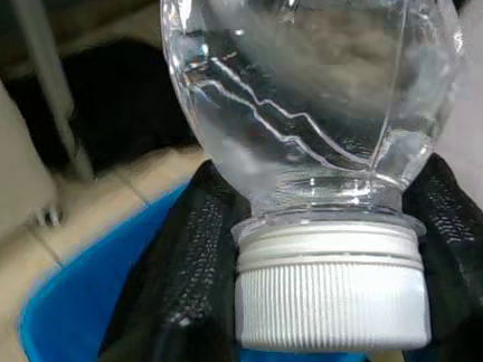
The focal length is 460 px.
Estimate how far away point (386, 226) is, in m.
0.063
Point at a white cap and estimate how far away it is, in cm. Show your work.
Location: (331, 286)
Endpoints: (236, 282), (425, 285)
Size in pixels = √((425 − 236)² + (285 − 282)²) = 189 px
Actual size ≈ 2.6 cm
Distance = focal length × actual size / size in pixels = 460 × 2.6 / 189 = 6.3 cm
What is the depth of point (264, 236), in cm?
6.5
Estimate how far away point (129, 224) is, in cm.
51.0
